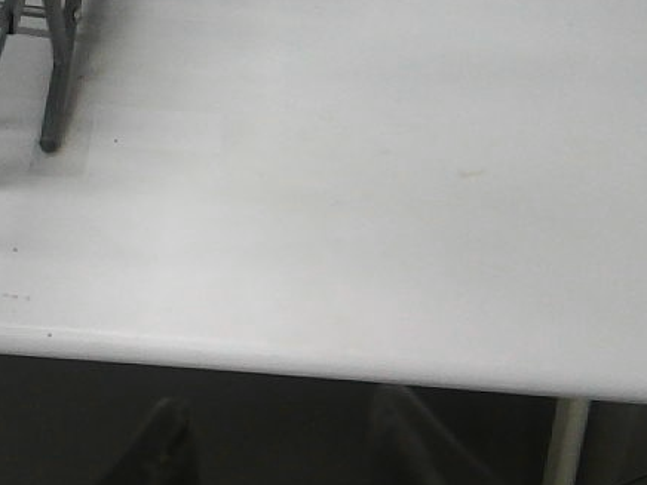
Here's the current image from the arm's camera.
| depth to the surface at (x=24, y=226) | 37.6cm |
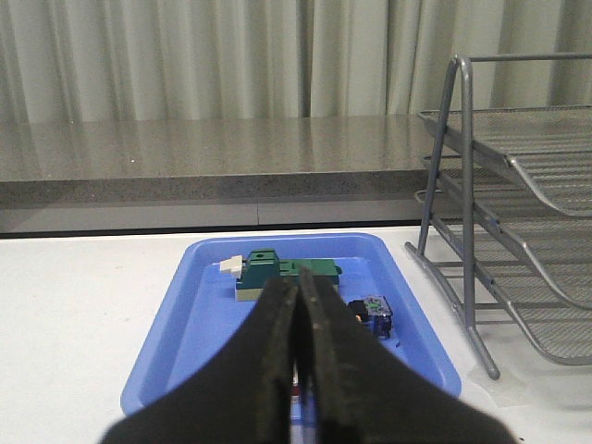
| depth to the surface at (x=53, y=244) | 70.0cm |
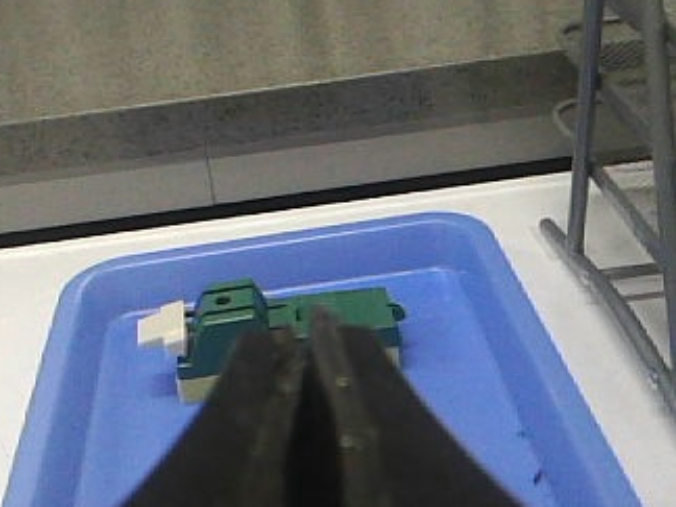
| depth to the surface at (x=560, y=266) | 64.3cm |
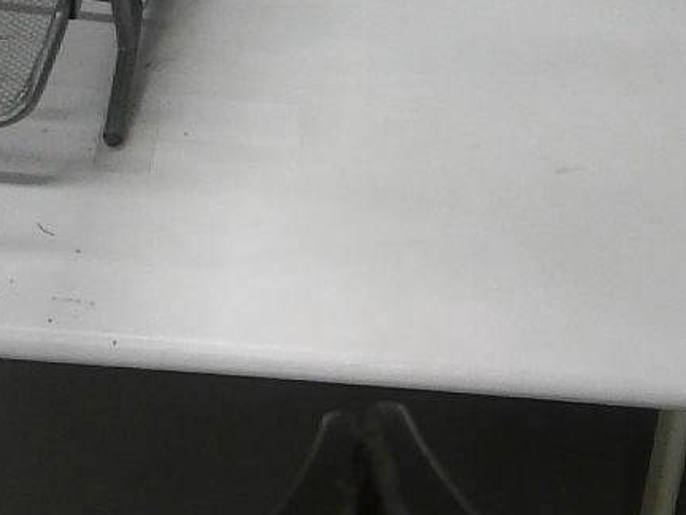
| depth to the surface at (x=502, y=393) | 36.7cm |
